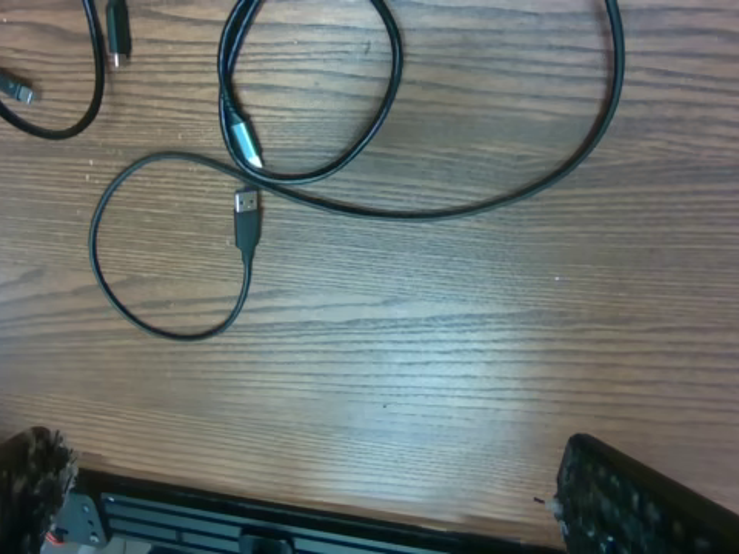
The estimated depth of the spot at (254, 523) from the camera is 40.2 cm.
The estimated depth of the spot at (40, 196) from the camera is 30.8 cm.
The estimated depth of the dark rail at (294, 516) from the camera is 40.5 cm.
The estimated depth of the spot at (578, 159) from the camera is 26.0 cm.
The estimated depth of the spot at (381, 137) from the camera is 26.8 cm.
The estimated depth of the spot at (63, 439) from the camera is 41.4 cm.
